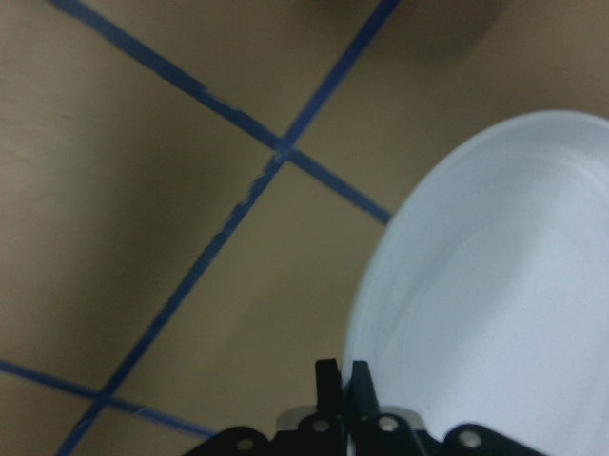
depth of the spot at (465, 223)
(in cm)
The camera is 19.0cm from the spot at (465, 223).

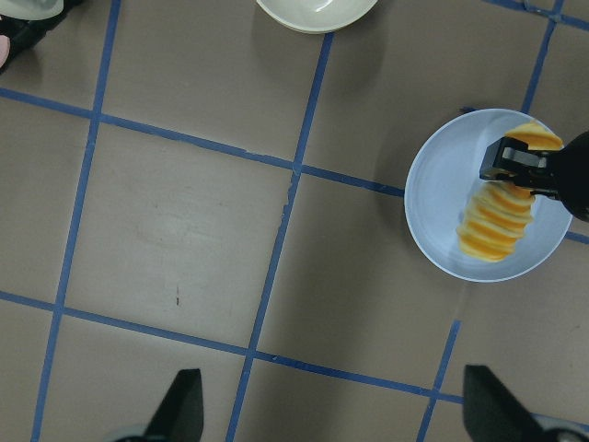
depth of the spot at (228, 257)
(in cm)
The camera is 51.9cm from the spot at (228, 257).

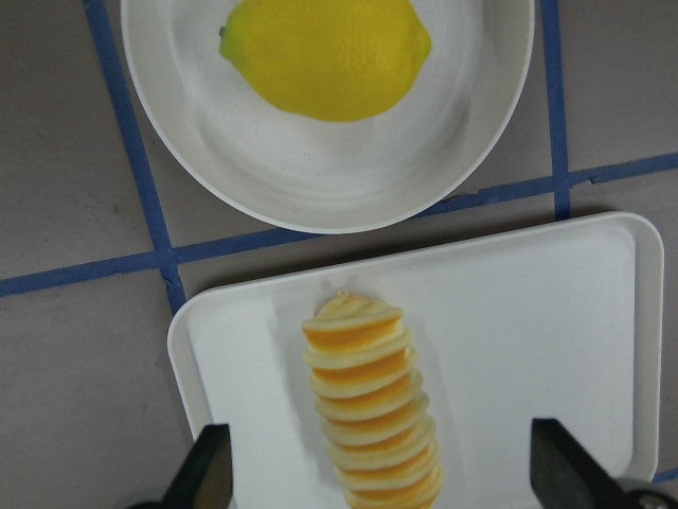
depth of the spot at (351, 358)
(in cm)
The camera is 26.6cm from the spot at (351, 358).

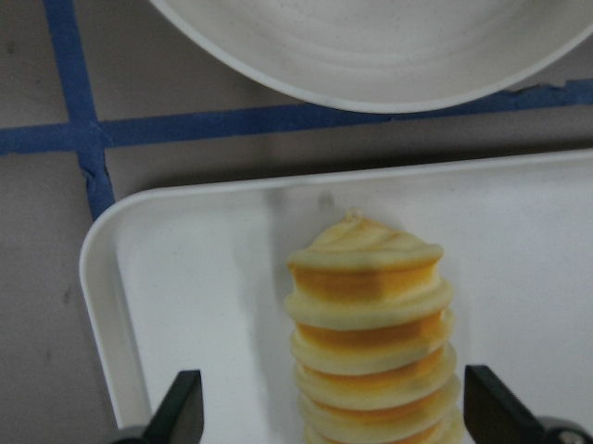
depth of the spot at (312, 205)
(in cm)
The camera is 17.5cm from the spot at (312, 205).

